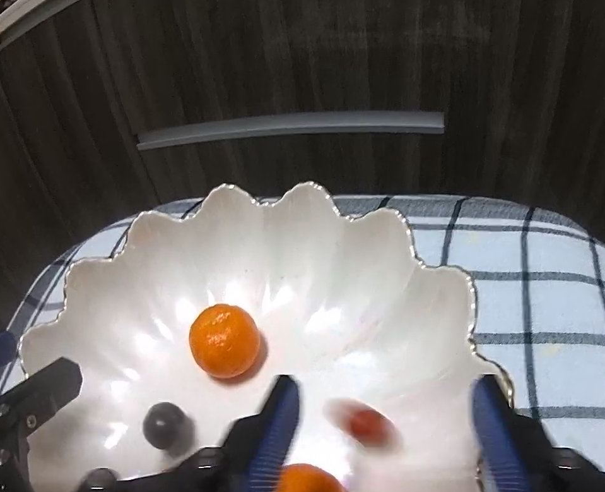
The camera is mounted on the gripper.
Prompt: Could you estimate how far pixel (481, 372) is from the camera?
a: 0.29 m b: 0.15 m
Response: b: 0.15 m

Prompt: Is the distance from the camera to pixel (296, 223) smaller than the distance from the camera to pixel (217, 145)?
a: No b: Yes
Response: b: Yes

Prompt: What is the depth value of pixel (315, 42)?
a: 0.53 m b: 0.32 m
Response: a: 0.53 m

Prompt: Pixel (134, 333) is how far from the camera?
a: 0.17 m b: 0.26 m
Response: b: 0.26 m

